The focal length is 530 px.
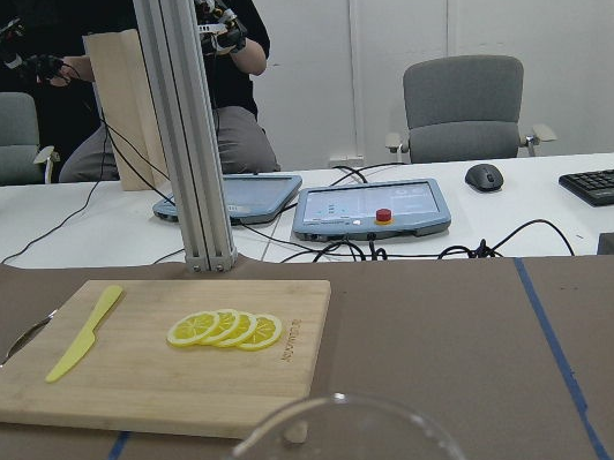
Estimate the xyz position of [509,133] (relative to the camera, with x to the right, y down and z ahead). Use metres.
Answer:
(0.772, -0.370, 2.051)

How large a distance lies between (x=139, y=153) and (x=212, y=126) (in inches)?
30.33

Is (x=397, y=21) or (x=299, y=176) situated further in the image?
(x=397, y=21)

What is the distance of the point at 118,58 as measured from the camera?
126.2 centimetres

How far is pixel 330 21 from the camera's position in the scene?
2394 millimetres

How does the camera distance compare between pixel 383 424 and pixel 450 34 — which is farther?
pixel 450 34

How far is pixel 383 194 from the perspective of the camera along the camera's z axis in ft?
3.706

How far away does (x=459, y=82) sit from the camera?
204.3 centimetres

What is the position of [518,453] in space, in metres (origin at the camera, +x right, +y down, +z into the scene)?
(0.166, 0.176, 0.424)

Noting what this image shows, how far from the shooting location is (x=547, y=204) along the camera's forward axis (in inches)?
42.19

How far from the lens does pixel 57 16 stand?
4.037ft

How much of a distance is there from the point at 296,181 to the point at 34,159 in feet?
5.857

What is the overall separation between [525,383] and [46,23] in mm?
1272

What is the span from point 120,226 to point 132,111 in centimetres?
31.3

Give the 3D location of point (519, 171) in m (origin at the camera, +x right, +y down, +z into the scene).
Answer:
(0.493, -0.137, 1.248)

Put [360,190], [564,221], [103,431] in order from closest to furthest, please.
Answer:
1. [103,431]
2. [564,221]
3. [360,190]

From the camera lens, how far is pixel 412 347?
552 mm

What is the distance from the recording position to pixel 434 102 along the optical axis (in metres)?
2.083

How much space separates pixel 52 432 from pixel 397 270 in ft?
1.405

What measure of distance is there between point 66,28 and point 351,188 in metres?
0.777

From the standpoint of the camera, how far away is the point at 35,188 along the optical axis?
1.502m

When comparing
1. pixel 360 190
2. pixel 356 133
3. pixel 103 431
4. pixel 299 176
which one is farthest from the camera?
pixel 356 133

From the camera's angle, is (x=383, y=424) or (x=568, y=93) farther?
(x=568, y=93)
